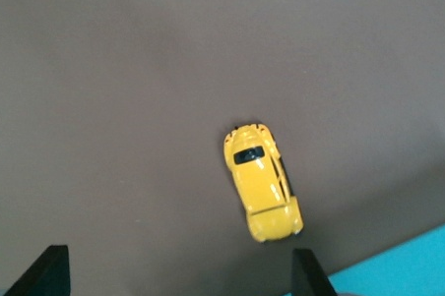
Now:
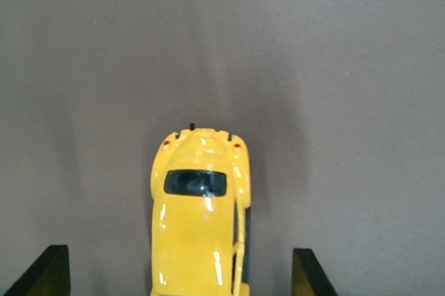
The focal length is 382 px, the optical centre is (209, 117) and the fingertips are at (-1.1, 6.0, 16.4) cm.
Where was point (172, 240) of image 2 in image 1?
[248, 187]
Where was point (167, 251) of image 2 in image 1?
[247, 193]
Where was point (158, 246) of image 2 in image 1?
[242, 192]
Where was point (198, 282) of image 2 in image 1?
[267, 201]
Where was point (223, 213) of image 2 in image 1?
[267, 165]
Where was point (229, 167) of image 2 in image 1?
[262, 141]
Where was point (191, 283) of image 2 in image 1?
[264, 203]
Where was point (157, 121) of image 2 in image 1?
[216, 131]
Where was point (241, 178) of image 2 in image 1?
[270, 144]
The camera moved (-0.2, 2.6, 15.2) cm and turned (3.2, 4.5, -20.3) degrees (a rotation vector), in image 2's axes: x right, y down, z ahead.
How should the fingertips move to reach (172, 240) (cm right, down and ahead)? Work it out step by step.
Same point in image 1: (248, 187)
Lens distortion: small, but there's too little parallax to triangulate reliably
Estimated depth: about 15.6 cm
Right of the camera = (x - centre x) * depth / focal length = (172 - 209) * 15.6 / 382 = -1.5 cm
Down from the camera = (y - centre y) * depth / focal length = (240 - 117) * 15.6 / 382 = 5.0 cm
From the fingertips = (right, down, depth) - fingertips = (-1.5, 5.0, 15.6) - (-1.1, 6.0, 16.4) = (-0.4, -1.0, -0.8) cm
Between the fingers? maybe
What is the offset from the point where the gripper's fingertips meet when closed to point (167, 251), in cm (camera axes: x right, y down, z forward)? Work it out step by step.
Same point in image 1: (247, 193)
Lens distortion: small
Without the rotation = (247, 193) rotated by (-3.2, -4.5, 20.3) degrees = (185, 218)
Disparity in y = 218 - 251 = -33 px
Pixels from centre = 218 - 117 = 101 px
Depth = (focal length * move down - pixels from centre * move ahead) / disparity = (382 * 2.6 - 101 * 15.2) / (-33) = (993.2 - 1535.2) / (-33) = -542 / (-33) = 16.4 cm
Right of the camera = (x - centre x) * depth / focal length = (167 - 209) * 16.4 / 382 = -1.8 cm
Down from the camera = (y - centre y) * depth / focal length = (251 - 117) * 16.4 / 382 = 5.8 cm
From the fingertips = (right, down, depth) - fingertips = (-1.8, 5.8, 16.4) - (-1.1, 6.0, 16.4) = (-0.7, -0.2, 0.0) cm
Between the fingers? yes
